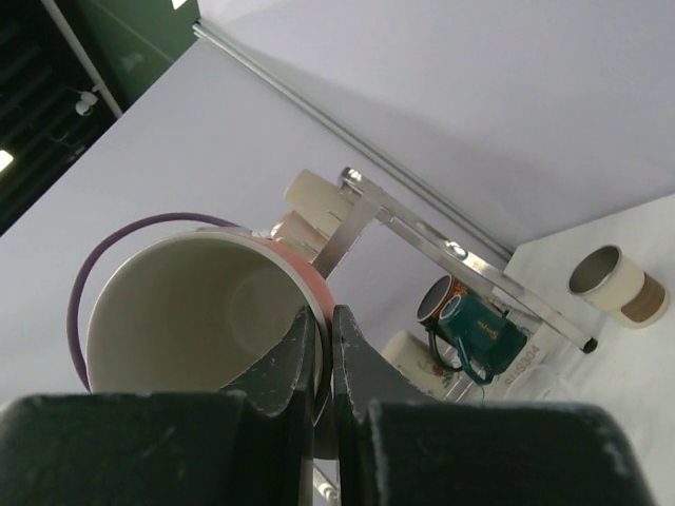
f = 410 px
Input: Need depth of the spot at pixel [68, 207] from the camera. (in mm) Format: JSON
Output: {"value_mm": 901}
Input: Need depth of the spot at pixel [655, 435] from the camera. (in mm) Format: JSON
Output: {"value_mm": 396}
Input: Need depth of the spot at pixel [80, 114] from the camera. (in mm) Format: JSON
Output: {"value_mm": 2549}
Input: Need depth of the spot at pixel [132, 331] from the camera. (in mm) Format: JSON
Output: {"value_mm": 152}
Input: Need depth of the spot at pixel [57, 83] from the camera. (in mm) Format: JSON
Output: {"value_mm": 2460}
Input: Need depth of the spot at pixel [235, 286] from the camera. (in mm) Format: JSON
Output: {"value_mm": 184}
